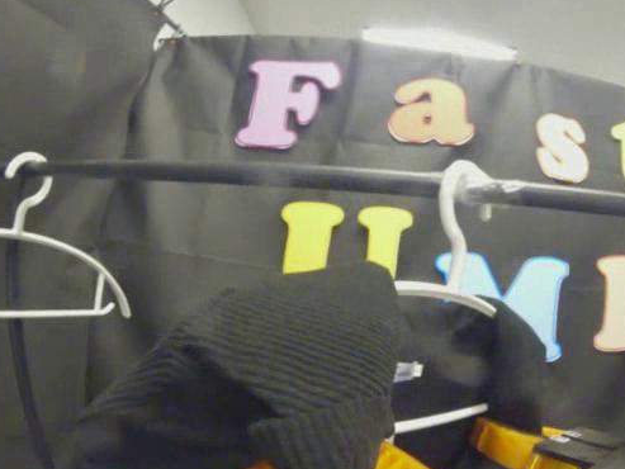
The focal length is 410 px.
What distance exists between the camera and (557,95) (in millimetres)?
1072

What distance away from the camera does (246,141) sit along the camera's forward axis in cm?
117.9

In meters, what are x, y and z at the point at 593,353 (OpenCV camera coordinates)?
(0.733, 0.357, 0.831)

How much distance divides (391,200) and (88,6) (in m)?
1.200

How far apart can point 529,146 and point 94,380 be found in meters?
1.434

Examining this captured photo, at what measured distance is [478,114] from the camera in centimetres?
109.7

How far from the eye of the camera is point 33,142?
867mm

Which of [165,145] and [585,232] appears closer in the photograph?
[585,232]

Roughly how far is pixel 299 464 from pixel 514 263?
996mm

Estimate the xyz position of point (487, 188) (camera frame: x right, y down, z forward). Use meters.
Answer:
(0.121, -0.036, 0.260)

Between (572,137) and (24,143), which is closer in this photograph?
(24,143)

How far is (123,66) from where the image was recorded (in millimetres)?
1197

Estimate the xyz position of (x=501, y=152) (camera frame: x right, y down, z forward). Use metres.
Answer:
(0.542, -0.268, 1.054)

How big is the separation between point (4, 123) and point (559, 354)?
1.552 metres

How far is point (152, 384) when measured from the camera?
0.116 metres

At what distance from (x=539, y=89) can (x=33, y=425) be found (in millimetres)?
1563

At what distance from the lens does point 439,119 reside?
1.113 metres

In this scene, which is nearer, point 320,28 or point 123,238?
point 123,238

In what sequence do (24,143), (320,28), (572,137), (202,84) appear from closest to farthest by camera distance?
(24,143) → (572,137) → (202,84) → (320,28)

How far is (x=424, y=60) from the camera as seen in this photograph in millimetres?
1176

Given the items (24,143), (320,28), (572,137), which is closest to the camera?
(24,143)

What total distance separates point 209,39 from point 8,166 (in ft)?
3.885

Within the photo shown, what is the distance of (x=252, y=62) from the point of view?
124.7 centimetres
